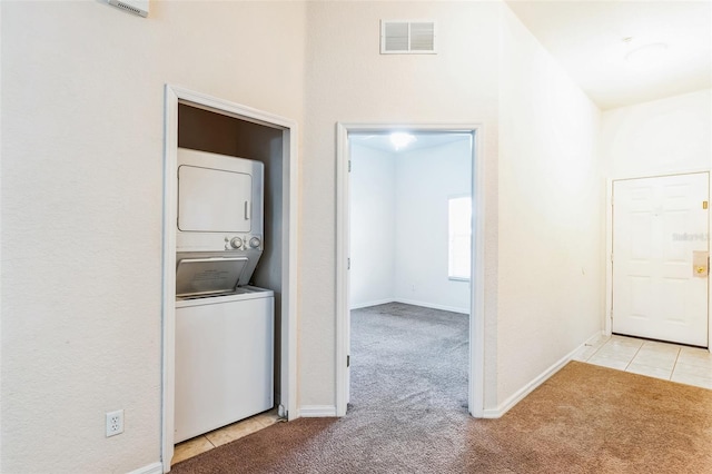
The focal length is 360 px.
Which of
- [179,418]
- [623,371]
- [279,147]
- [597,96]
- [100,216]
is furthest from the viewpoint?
[597,96]

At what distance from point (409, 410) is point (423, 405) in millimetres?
131

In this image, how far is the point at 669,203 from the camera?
432cm

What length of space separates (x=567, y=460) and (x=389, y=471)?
3.40ft

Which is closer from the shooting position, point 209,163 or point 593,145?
point 209,163

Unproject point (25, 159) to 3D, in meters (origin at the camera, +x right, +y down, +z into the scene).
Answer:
(-1.41, -0.33, 1.53)

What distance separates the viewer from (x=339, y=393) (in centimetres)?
252

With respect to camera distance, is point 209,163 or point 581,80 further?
point 581,80

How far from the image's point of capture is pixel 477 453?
211 centimetres

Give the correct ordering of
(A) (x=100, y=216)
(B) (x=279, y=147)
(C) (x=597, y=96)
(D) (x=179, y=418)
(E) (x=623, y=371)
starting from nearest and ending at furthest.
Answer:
(A) (x=100, y=216)
(D) (x=179, y=418)
(B) (x=279, y=147)
(E) (x=623, y=371)
(C) (x=597, y=96)

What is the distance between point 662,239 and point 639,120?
1.51m

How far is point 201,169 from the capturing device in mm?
2266

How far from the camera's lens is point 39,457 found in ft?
5.14

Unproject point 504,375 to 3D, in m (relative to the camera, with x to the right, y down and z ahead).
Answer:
(1.09, 1.01, 2.63)

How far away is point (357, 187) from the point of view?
256 inches

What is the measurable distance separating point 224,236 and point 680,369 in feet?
14.4

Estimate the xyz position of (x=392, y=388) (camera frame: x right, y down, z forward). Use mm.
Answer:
(302, 1270, 3012)

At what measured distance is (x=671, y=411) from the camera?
105 inches

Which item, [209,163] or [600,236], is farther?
[600,236]

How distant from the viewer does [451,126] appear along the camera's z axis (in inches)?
99.7

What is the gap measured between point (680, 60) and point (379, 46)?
308 centimetres

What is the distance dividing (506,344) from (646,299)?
314 cm

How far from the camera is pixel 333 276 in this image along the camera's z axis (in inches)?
99.7
